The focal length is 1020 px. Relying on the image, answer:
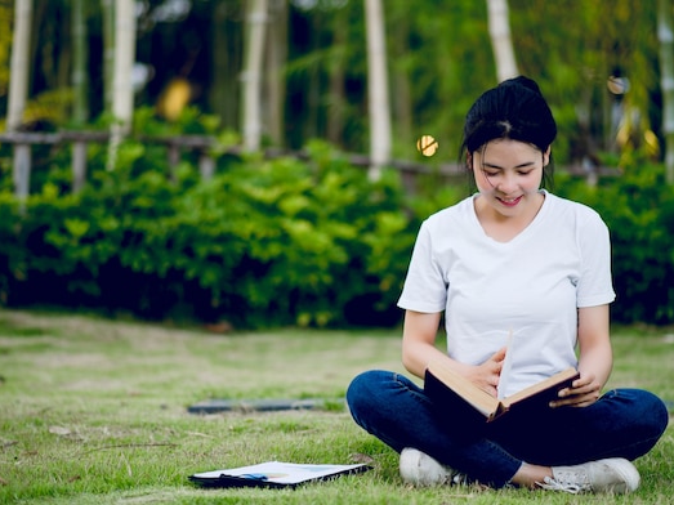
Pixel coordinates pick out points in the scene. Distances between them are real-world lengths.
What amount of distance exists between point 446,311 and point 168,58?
1392 cm

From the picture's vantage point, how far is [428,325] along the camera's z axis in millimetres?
2738

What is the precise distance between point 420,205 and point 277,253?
3.93ft

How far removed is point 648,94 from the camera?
30.5ft

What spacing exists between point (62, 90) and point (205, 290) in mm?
5621

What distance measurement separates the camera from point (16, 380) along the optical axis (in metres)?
5.19

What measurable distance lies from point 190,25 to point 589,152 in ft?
27.6

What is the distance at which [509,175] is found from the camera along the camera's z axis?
2616mm

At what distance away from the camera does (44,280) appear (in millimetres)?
7891

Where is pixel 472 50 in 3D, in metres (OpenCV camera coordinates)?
(1.38, -2.06, 10.39)

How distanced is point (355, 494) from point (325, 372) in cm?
316

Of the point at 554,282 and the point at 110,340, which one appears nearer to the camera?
the point at 554,282

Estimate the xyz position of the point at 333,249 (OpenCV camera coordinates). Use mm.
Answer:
(-29, -24, 7684)

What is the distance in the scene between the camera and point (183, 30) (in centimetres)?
1552

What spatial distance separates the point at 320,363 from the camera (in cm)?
606

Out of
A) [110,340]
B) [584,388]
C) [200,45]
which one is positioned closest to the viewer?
[584,388]

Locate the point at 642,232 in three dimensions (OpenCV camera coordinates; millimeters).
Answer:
(2129, -139, 7074)

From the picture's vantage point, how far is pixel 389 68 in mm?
13030

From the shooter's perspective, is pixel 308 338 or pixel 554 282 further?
pixel 308 338

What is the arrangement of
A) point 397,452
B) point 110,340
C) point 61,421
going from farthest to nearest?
point 110,340, point 61,421, point 397,452

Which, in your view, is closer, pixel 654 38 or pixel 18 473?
pixel 18 473

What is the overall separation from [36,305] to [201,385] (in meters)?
3.34

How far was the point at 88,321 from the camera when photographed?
7.45 meters
